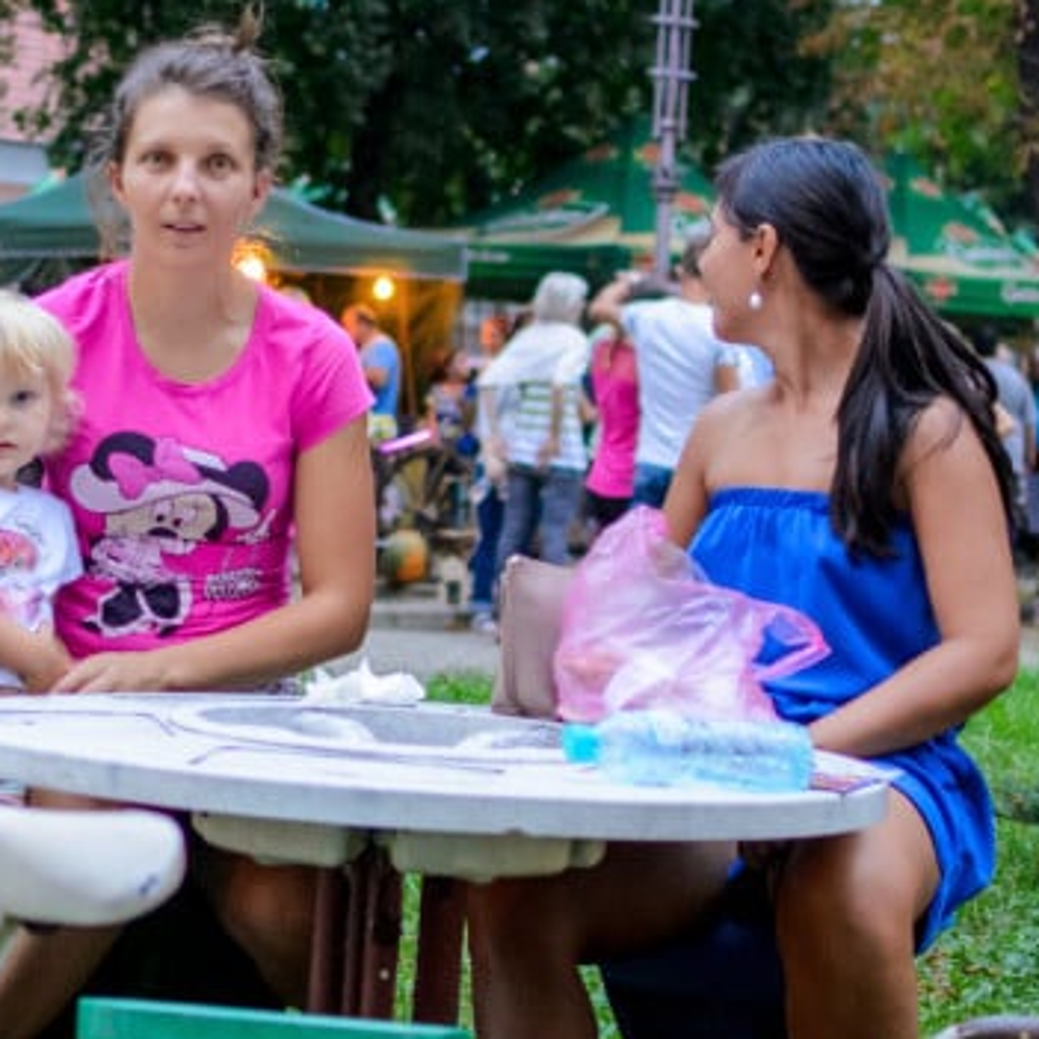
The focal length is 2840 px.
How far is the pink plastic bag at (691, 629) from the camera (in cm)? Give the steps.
Edge pixels: (555, 648), (829, 648)
Physical size ≈ 37.9 cm
Size in the image = 829 - 555 = 274 px
Distance = focal length · physical size / size in the image = 2840 · 37.9 / 274 = 392.8 cm
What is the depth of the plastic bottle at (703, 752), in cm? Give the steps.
Edge pixels: (562, 742), (815, 758)
Physical size ≈ 31.2 cm
Size in the image = √((815 - 562)² + (758 - 742)²) = 254 px
Distance = focal length · physical size / size in the image = 2840 · 31.2 / 254 = 348.9 cm
